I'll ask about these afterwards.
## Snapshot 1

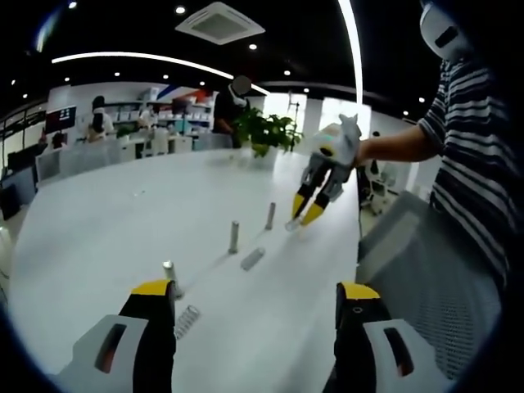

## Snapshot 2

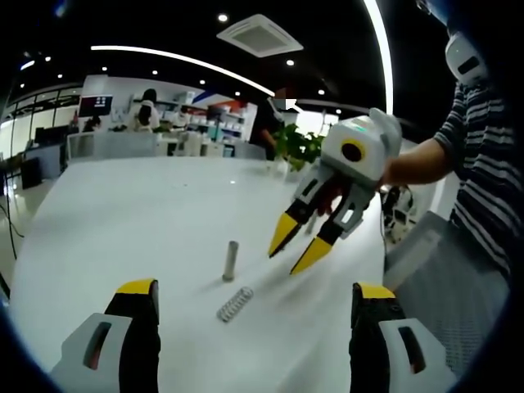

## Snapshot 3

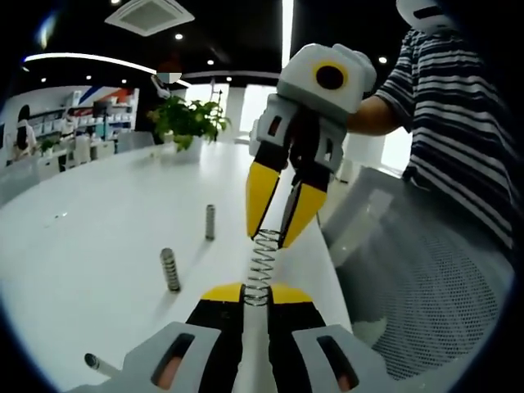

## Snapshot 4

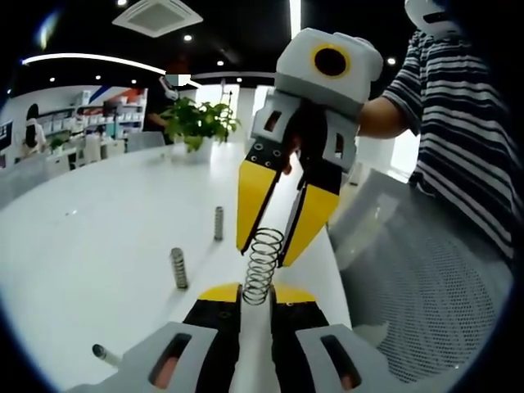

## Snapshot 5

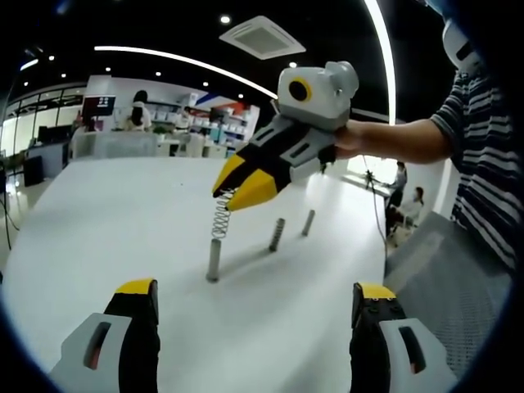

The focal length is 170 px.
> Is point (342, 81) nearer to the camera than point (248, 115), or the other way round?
Point (342, 81)
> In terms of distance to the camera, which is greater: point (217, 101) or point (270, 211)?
Point (217, 101)
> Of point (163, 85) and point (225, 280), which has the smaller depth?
Point (225, 280)
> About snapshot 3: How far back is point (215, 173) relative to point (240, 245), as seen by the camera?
365 mm
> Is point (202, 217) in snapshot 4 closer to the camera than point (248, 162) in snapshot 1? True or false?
True
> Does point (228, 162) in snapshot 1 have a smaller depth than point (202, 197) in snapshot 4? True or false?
False
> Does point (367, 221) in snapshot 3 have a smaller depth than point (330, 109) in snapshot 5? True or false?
False
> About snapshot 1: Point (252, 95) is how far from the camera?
5289 mm
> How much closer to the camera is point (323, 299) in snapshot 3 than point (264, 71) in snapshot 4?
3567 mm
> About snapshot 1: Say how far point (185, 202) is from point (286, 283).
332 mm
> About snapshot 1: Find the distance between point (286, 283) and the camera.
235 mm
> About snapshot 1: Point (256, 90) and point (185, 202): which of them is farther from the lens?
Point (256, 90)
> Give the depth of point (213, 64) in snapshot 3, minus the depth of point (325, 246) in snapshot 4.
3187 mm
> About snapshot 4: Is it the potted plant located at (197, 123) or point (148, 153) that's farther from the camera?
Point (148, 153)
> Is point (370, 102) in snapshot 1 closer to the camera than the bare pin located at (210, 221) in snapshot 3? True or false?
False
